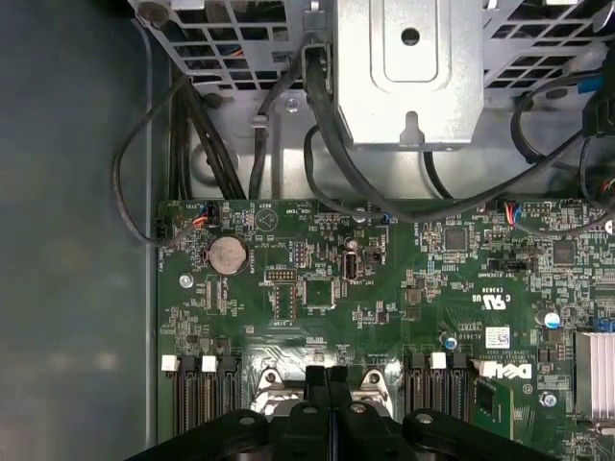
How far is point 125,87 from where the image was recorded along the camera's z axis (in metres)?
0.178

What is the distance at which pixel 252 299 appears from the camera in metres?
0.207

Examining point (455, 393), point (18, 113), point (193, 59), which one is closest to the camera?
point (18, 113)

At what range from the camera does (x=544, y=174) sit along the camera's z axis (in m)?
0.216

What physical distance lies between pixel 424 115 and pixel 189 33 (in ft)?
0.333

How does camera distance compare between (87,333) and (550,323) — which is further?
(550,323)

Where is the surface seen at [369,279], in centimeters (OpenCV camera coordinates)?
(3.5, 2.4, 20.6)

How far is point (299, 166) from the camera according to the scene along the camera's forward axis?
0.727ft

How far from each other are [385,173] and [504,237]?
0.240 feet

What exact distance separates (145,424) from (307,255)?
0.405 ft

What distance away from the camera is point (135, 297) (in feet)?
0.622

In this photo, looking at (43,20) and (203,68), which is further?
(203,68)

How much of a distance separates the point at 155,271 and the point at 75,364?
0.072m

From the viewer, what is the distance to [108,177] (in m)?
0.164

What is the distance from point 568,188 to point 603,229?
29 mm

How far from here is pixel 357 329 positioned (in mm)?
205

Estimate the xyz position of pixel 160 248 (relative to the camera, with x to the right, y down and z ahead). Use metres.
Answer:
(-0.079, 0.007, 0.209)

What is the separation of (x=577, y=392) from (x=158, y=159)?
259 mm

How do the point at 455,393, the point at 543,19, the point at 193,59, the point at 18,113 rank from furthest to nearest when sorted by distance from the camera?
the point at 455,393 → the point at 193,59 → the point at 543,19 → the point at 18,113

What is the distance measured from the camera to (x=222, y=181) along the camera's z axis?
217 mm

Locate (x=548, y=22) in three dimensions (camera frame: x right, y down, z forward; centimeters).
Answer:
(9.5, -8.3, 14.7)

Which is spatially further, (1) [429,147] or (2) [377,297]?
(2) [377,297]

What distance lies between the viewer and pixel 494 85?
0.208 meters
